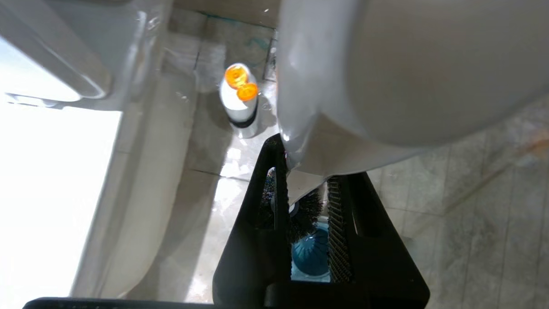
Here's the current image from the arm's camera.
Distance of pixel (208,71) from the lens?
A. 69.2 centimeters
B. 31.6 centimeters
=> A
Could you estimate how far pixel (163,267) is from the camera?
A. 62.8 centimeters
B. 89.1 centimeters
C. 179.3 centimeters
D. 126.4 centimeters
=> A
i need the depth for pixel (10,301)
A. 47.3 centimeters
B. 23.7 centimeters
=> B
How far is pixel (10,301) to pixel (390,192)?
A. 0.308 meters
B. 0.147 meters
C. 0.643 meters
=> C
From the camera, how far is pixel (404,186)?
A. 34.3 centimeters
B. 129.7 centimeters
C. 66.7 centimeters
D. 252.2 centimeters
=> C
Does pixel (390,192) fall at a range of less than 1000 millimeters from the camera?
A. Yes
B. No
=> A
